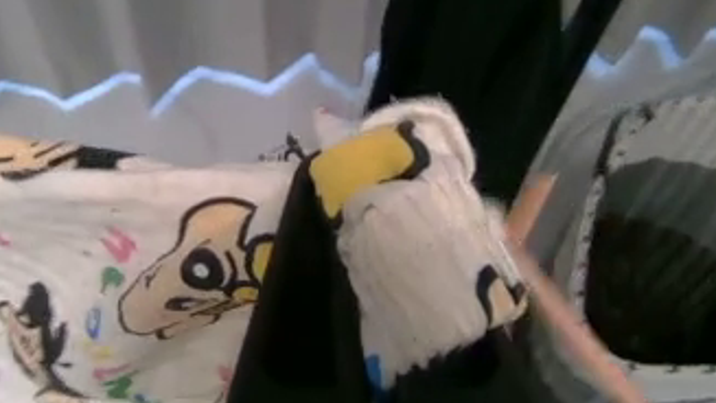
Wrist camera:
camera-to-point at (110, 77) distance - 146 cm
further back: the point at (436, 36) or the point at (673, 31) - the point at (673, 31)
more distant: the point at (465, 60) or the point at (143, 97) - the point at (143, 97)
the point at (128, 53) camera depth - 142 cm
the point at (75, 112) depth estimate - 143 cm
